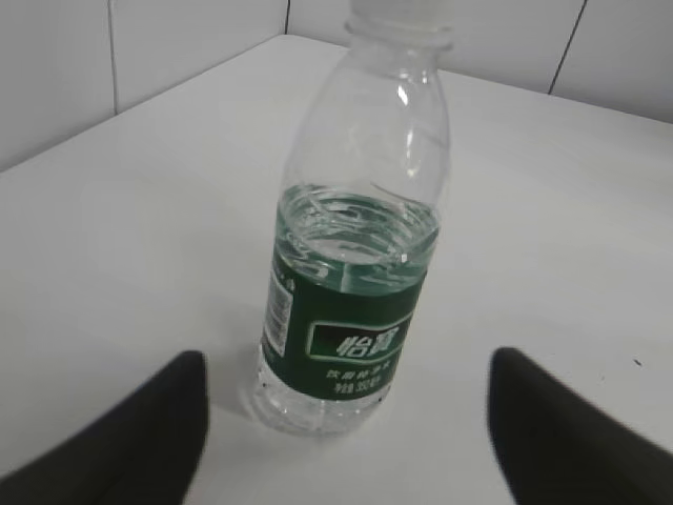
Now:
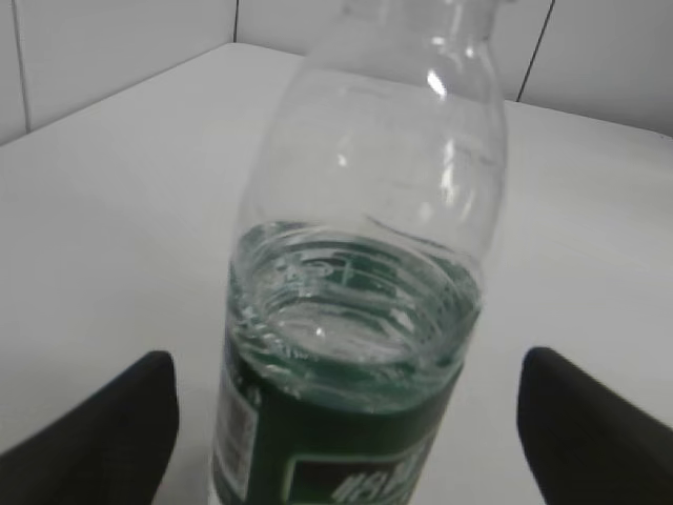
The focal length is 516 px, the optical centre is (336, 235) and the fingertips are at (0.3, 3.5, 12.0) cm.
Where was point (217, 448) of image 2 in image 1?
[265, 328]
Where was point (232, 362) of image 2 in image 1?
[277, 266]
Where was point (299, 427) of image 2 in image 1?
[317, 302]
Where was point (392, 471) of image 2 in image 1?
[375, 338]
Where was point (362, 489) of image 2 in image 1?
[355, 348]
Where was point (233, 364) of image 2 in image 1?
[278, 268]
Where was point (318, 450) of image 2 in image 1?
[328, 318]
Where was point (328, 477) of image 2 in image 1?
[334, 337]
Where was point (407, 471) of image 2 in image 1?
[387, 342]
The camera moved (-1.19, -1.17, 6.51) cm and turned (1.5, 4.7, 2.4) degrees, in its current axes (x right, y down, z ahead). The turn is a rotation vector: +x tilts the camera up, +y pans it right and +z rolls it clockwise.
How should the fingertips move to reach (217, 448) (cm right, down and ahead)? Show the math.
In image 1: (265, 328)
Lens distortion: small
Without the rotation = (265, 328) rotated by (-1.5, -4.7, -2.4) degrees = (225, 347)
Shift in y = 347 - 448 = -101 px
Pixels from centre = 347 - 235 = 112 px
Depth = (focal length * move down - pixels from centre * move ahead) / shift = (516 * (-1.17) - 112 * 6.51) / (-101) = (-603.72 - 729.12) / (-101) = -1332.84 / (-101) = 13.2 cm
Right of the camera = (x - centre x) * depth / focal length = (217 - 336) * 13.2 / 516 = -3.0 cm
Down from the camera = (y - centre y) * depth / focal length = (448 - 235) * 13.2 / 516 = 5.4 cm
Offset = (right, down, depth) - fingertips = (-3.0, 5.4, 13.2) - (0.3, 3.5, 12.0) = (-3.3, 1.9, 1.2) cm
Between the fingers? no
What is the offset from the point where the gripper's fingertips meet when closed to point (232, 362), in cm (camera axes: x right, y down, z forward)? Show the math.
In image 1: (277, 266)
Lens distortion: small
Without the rotation = (277, 266) rotated by (-1.5, -4.7, -2.4) degrees = (235, 283)
Shift in y = 283 - 362 = -79 px
Pixels from centre = 283 - 235 = 48 px
Depth = (focal length * move down - pixels from centre * move ahead) / shift = (516 * (-1.17) - 48 * 6.51) / (-79) = (-603.72 - 312.48) / (-79) = -916.2 / (-79) = 11.6 cm
Right of the camera = (x - centre x) * depth / focal length = (232 - 336) * 11.6 / 516 = -2.3 cm
Down from the camera = (y - centre y) * depth / focal length = (362 - 235) * 11.6 / 516 = 2.9 cm
Offset = (right, down, depth) - fingertips = (-2.3, 2.9, 11.6) - (0.3, 3.5, 12.0) = (-2.6, -0.6, -0.4) cm
Between the fingers? maybe
